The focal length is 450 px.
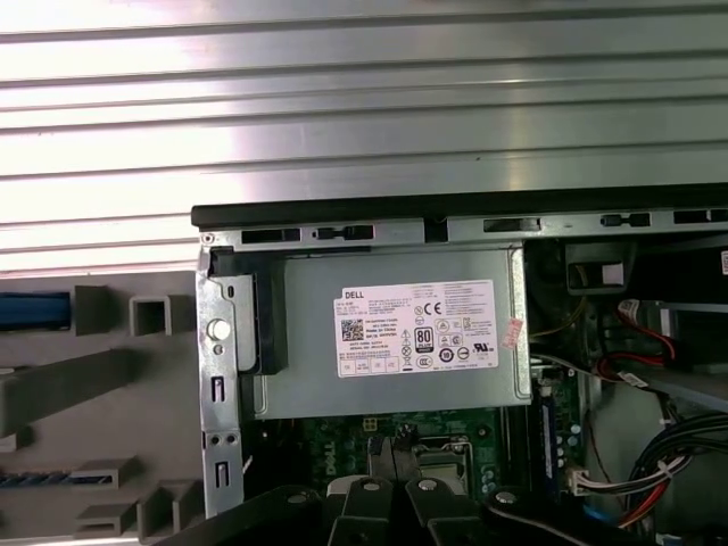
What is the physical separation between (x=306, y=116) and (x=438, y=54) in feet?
0.407

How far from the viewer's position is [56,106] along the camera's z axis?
373mm

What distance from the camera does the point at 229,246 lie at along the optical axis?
20.6 cm

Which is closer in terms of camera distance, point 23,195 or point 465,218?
point 465,218

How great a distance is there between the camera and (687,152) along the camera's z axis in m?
0.381

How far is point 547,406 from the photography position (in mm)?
335

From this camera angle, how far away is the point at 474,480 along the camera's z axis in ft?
1.155

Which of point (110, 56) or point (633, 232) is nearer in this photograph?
point (633, 232)

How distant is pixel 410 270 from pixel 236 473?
0.400 ft

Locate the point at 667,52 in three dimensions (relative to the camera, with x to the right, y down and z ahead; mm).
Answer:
(261, -194, 382)

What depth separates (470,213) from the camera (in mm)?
207

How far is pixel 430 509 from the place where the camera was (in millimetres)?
93

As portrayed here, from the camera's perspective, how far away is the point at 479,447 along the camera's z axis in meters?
0.354

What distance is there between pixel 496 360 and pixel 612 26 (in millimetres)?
340

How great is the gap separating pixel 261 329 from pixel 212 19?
307 mm

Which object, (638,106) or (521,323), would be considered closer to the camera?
(521,323)

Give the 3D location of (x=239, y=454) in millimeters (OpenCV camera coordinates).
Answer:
(-55, 78, 201)

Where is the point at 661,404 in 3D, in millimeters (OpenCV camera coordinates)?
(217, 91, 324)

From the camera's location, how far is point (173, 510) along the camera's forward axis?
1.067 feet

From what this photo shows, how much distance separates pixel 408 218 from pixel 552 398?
0.702ft

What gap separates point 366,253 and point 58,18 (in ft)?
1.199
